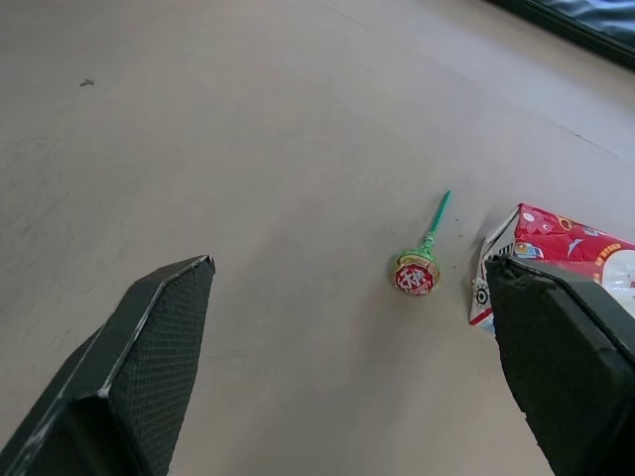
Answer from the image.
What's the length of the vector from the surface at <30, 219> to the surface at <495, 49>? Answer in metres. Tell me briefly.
Best guess: 0.396 m.
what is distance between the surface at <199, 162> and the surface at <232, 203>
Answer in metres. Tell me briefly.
0.038 m or so.
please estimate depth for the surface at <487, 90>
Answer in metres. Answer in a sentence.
It's roughly 0.327 m from the lens.
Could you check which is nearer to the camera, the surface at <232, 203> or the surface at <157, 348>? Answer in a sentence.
The surface at <157, 348> is nearer the lens.
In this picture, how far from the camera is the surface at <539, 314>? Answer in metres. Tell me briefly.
Somewhere near 0.075 m.
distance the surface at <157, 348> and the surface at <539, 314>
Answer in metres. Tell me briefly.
roughly 0.072 m
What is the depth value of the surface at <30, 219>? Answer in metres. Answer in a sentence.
Its depth is about 0.207 m.
